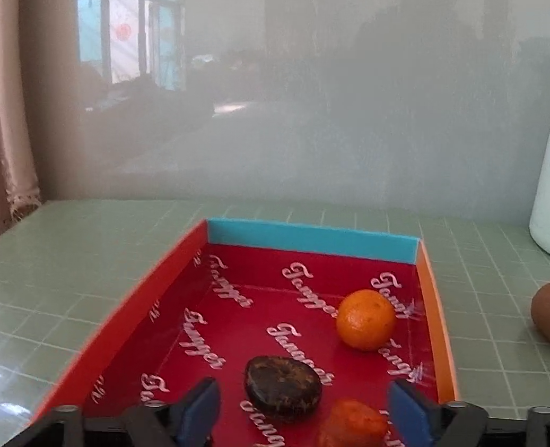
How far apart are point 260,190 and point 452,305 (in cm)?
30.3

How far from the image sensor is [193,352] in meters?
0.240

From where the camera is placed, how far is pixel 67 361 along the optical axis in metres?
0.230

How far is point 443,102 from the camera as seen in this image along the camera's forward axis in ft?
1.411

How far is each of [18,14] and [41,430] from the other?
0.641 meters

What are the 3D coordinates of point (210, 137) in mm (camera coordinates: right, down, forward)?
(-85, -115, 511)

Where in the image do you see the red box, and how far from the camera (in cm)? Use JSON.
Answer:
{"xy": [136, 316], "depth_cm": 20.7}

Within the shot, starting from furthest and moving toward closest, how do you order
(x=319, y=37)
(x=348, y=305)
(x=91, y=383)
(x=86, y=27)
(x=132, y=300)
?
(x=86, y=27) > (x=319, y=37) > (x=348, y=305) > (x=132, y=300) > (x=91, y=383)

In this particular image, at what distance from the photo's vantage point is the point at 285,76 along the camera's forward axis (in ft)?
1.520

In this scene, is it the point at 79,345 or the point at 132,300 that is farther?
the point at 79,345

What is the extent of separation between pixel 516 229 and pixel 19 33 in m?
0.801

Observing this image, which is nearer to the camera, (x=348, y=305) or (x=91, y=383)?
(x=91, y=383)

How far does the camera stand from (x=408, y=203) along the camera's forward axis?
1.589 feet

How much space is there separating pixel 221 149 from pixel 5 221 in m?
0.376

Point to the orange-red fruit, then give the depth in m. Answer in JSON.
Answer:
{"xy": [351, 431], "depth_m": 0.159}

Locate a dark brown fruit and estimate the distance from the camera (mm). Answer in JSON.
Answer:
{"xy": [283, 388], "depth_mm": 179}

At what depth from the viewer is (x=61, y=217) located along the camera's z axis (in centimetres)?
47.3

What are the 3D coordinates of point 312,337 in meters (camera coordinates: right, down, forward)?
(0.024, 0.075, 0.252)

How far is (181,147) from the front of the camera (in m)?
0.525

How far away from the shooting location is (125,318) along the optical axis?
0.640ft
